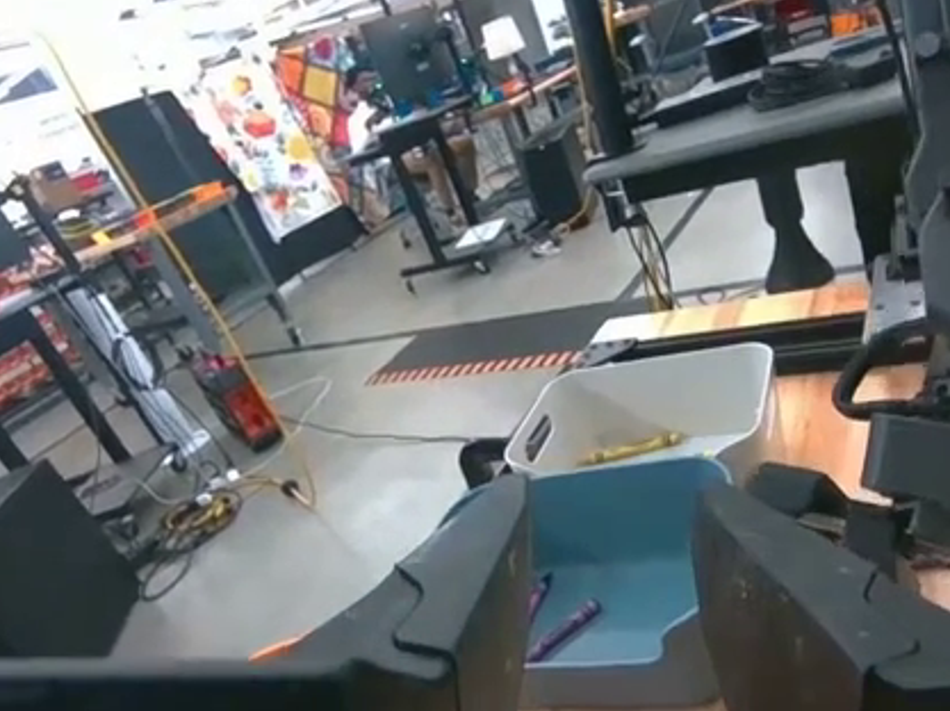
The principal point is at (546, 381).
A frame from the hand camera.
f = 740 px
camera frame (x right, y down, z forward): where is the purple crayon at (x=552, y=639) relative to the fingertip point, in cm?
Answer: (-0.6, 15.0, 37.1)
